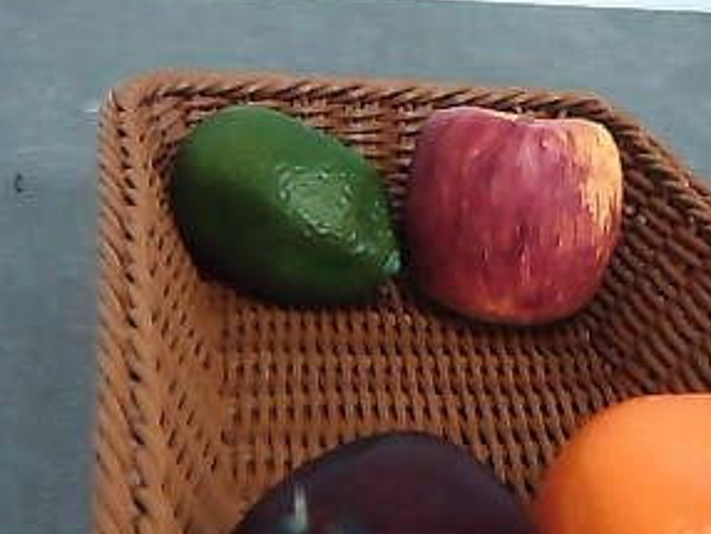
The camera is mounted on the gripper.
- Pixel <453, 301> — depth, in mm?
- 362 mm.
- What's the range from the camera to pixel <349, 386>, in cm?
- 34.3 cm.
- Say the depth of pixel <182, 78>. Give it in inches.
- 15.9 in.
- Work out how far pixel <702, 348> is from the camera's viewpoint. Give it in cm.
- 33.8 cm.
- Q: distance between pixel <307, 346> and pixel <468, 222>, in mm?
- 65 mm.
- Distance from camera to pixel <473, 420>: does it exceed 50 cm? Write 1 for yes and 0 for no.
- 0
